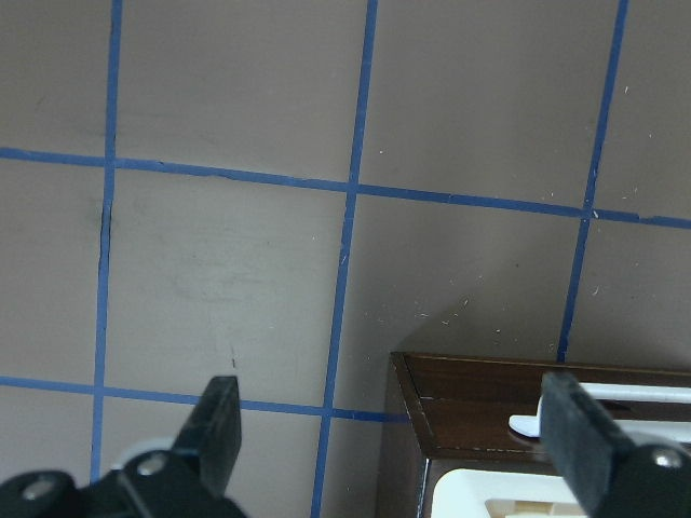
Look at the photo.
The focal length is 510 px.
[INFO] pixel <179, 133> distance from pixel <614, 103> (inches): 17
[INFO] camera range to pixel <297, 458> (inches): 21
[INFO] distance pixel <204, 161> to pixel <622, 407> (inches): 17
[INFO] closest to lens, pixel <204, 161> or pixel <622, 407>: pixel <622, 407>
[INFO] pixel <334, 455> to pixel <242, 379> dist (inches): 5
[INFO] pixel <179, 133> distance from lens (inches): 19
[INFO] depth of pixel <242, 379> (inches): 21
